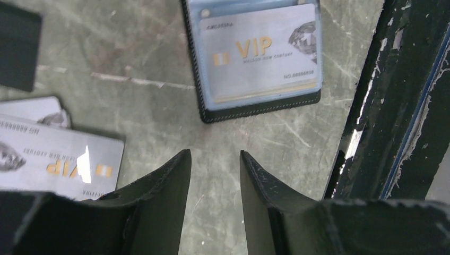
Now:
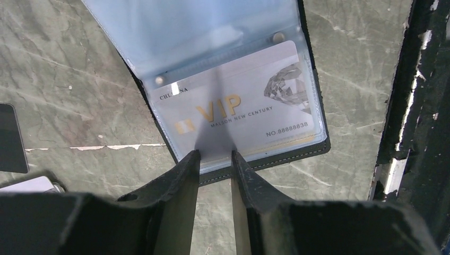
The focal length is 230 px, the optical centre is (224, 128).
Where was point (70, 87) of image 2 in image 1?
[114, 12]
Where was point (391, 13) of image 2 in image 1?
[367, 20]
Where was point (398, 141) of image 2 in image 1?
[359, 116]
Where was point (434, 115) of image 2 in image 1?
[381, 100]
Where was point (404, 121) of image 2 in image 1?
[364, 100]
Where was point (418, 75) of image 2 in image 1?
[377, 68]
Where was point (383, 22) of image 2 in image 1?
[362, 25]
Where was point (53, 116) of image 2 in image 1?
[84, 37]
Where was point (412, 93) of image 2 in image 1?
[372, 80]
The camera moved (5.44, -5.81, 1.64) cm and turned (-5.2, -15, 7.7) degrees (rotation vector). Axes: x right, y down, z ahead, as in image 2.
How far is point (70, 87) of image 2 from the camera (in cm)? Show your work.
Match in image 1: (114, 12)
Lens distortion: small
Corrected for the turn = (114, 12) rotated by (5.2, 15, -7.7) degrees = (163, 8)
Parallax in x = 163 - 70 = 93 px
Pixels from centre = 163 - 224 = -61 px
Depth = (focal length * move right - pixels from centre * move ahead) / parallax = (230 * 5.44 - (-61) * 1.64) / 93 = (1251.2 - (-100.04)) / 93 = 1351.24 / 93 = 14.5 cm
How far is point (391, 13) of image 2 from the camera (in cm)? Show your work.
Match in image 1: (367, 20)
Lens distortion: small
Corrected for the turn = (367, 20) rotated by (5.2, 15, -7.7) degrees = (458, -66)
Parallax in y = -66 - 13 = -79 px
Pixels from centre = -66 - 128 = -194 px
Depth = (focal length * move down - pixels from centre * move ahead) / parallax = (230 * (-5.81) - (-194) * 1.64) / (-79) = (-1336.3 - (-318.16)) / (-79) = -1018.14 / (-79) = 12.9 cm
